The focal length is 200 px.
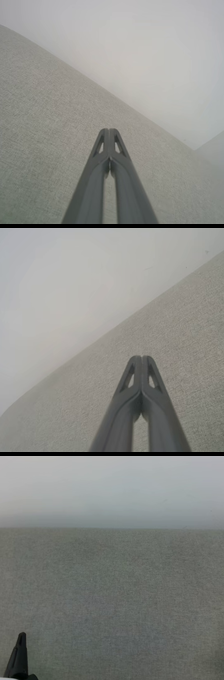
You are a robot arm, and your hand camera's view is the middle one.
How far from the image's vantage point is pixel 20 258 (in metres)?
0.524

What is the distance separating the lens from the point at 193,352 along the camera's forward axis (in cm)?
22.4

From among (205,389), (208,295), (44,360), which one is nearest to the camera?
(205,389)

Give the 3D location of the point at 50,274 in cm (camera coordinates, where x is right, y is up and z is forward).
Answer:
(-16.0, 17.4, 54.6)

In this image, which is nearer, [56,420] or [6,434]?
[56,420]

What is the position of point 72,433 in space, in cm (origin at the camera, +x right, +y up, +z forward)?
(-5.4, -13.1, 29.9)

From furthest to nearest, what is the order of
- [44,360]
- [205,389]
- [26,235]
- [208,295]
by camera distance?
[44,360] > [26,235] > [208,295] > [205,389]

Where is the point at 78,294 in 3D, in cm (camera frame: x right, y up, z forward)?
(-9.1, 12.8, 57.3)

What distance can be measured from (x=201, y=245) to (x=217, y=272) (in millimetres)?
242

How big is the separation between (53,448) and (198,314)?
0.924ft

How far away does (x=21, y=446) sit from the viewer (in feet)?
1.305

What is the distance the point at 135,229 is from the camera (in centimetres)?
48.5

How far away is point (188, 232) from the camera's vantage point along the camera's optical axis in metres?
0.475

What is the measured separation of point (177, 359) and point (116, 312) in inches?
14.94

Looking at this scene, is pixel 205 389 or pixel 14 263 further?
pixel 14 263

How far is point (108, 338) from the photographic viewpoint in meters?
0.426

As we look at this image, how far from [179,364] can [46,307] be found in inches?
17.86

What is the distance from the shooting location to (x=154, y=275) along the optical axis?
53.8 cm

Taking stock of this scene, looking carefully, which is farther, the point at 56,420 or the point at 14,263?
the point at 14,263

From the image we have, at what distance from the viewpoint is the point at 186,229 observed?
472mm

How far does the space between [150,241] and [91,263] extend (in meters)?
0.167

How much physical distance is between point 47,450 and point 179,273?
1.610 ft

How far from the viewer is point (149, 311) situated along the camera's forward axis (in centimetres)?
37.3
